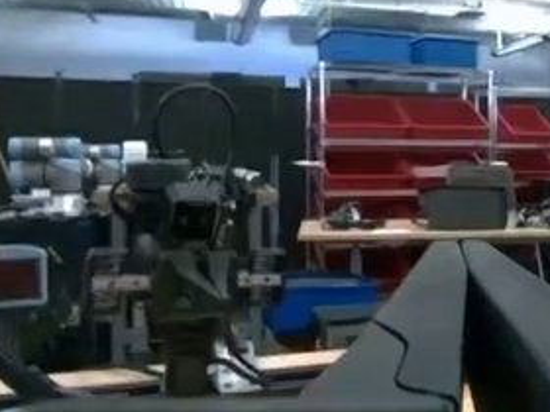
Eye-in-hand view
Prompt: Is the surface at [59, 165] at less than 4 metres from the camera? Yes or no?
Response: yes

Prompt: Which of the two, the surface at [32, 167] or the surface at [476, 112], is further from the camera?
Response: surface at [476, 112]

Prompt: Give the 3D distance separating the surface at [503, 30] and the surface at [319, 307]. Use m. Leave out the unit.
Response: 3.33

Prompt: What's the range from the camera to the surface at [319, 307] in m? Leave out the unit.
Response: 2.52

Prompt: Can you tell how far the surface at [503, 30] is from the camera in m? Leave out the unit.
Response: 4.79

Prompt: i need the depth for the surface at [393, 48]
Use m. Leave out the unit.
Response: 3.76

